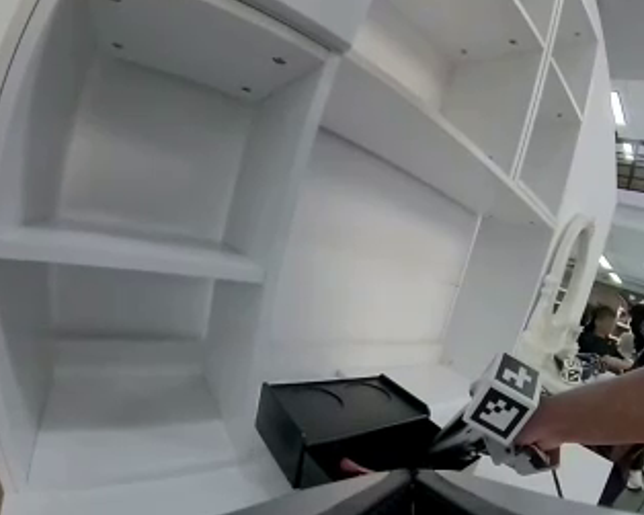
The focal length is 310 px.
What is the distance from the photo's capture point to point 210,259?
33.1 centimetres

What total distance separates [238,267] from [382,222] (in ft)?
1.442

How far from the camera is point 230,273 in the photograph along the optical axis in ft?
1.068

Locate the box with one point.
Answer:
(345, 421)

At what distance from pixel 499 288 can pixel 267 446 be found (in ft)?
2.368

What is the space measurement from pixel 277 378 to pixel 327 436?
299mm

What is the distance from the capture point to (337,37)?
304mm

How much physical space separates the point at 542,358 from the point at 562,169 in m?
0.921

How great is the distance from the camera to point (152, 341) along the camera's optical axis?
50.2 centimetres

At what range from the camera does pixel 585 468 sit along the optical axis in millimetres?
393

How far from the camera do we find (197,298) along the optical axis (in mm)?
532

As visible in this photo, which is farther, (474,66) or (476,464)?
(474,66)

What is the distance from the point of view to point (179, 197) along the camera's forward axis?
496mm

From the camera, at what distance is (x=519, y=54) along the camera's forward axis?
0.541m

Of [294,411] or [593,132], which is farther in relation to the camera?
[593,132]

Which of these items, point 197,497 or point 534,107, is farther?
point 534,107

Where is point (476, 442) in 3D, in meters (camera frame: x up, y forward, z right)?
(-0.225, 0.299, 0.181)

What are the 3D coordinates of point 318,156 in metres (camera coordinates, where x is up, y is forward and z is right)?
(0.191, 0.602, -0.010)
